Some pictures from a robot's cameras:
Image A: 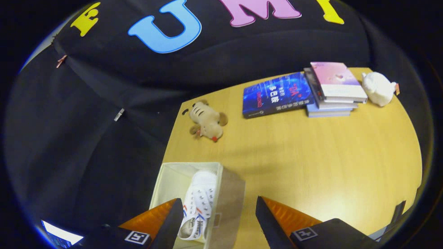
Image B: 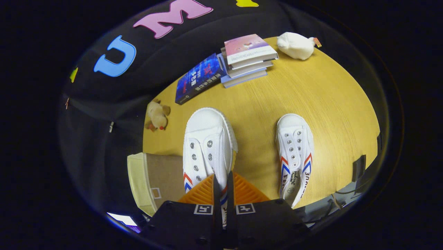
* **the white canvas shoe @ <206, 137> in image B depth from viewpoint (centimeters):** 14.5
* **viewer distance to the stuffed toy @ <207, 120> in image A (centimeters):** 57.4
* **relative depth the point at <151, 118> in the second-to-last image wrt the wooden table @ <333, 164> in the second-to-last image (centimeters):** 65.0
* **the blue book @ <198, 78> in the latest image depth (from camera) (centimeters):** 39.6
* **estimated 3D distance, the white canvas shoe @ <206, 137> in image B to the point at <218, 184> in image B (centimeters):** 7.0
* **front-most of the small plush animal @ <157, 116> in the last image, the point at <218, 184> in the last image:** point at <218, 184> in the last image
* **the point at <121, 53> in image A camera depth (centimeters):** 59.9
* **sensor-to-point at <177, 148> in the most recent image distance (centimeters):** 42.3
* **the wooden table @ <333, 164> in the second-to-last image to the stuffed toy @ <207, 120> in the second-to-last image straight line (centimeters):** 47.2
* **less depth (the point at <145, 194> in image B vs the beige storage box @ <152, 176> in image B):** beige storage box @ <152, 176> in image B
